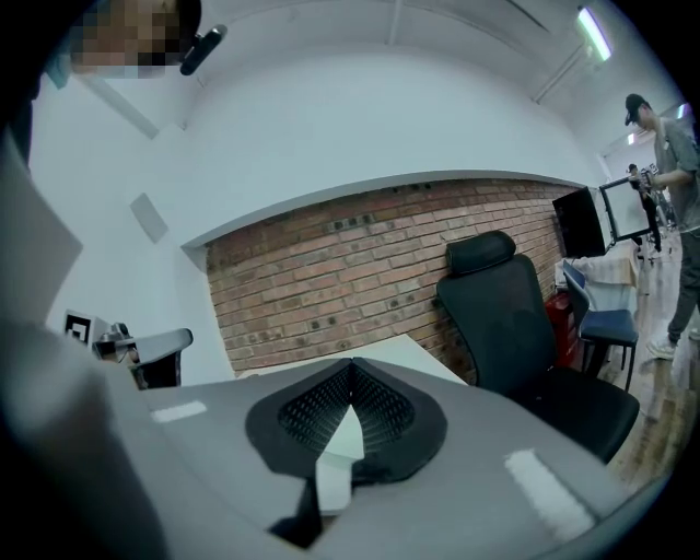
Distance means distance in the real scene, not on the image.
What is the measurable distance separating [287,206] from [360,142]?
42.3cm

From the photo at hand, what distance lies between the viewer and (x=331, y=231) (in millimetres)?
731

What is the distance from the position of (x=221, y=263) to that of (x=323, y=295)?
0.554 metres

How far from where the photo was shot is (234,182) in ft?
1.879

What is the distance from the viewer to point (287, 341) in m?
0.691

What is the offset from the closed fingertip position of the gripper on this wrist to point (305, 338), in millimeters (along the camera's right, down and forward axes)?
(-206, 221, 589)

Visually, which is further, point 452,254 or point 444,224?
point 444,224

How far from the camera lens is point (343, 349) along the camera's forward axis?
2.290 feet

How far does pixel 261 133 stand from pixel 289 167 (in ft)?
0.980

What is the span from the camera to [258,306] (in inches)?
27.43

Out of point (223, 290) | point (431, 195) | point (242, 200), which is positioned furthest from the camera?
point (431, 195)

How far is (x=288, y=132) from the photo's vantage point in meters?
0.594

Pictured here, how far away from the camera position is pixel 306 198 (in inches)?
24.33

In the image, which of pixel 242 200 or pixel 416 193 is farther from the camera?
pixel 416 193

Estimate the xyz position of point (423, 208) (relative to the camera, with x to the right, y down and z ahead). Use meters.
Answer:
(0.350, -0.342, 0.753)

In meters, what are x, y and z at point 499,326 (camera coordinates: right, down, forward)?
(0.582, 0.198, 0.520)

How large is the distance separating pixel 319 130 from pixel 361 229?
506 millimetres

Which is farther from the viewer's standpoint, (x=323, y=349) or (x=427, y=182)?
(x=427, y=182)

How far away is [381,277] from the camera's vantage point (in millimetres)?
725

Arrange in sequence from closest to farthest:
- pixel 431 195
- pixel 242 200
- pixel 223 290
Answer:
1. pixel 242 200
2. pixel 223 290
3. pixel 431 195

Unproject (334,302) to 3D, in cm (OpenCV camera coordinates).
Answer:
(-8.4, 11.1, 71.1)

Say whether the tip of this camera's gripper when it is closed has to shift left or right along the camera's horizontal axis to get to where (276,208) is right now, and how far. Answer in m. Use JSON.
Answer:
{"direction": "left", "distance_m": 0.311}

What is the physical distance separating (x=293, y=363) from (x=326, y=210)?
721 mm

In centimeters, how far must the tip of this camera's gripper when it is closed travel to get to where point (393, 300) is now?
64.2

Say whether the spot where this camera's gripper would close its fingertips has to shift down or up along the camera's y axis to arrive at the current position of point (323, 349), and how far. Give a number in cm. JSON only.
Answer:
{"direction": "down", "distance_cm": 27.0}

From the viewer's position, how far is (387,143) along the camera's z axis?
0.611 m

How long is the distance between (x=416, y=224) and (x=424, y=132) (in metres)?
0.479
